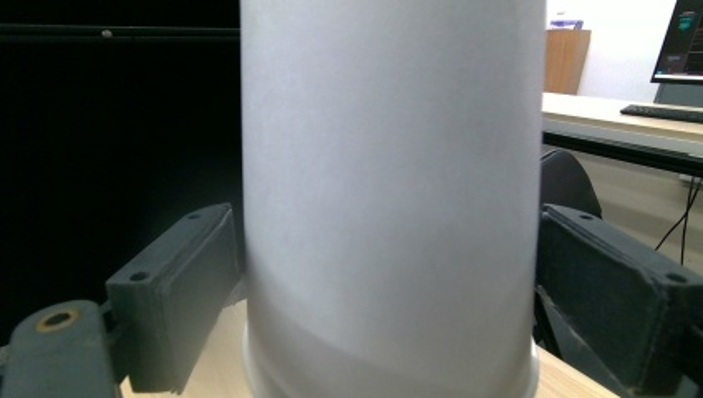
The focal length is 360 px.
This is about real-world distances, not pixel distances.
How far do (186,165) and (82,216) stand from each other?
32.3cm

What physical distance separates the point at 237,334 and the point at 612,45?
4074mm

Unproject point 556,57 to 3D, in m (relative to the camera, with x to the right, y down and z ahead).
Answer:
(2.059, -1.417, 3.587)

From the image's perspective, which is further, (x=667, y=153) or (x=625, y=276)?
(x=667, y=153)

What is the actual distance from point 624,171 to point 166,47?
5.071ft

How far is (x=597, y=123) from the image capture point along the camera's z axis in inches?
48.97

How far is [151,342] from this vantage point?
66 mm

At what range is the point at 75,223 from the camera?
3.393 feet

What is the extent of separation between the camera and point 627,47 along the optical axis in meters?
3.162

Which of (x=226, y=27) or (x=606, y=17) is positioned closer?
(x=226, y=27)

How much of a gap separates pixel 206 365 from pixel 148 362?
428mm

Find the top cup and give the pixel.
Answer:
[390,166]

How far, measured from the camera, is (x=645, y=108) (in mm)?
1330

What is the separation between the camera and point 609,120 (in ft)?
4.040

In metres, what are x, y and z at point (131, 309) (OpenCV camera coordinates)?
(-0.039, 0.020, 0.064)

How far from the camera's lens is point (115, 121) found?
1.014m

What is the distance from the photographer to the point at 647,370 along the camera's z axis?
0.210ft

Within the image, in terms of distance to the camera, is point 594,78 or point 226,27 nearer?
point 226,27
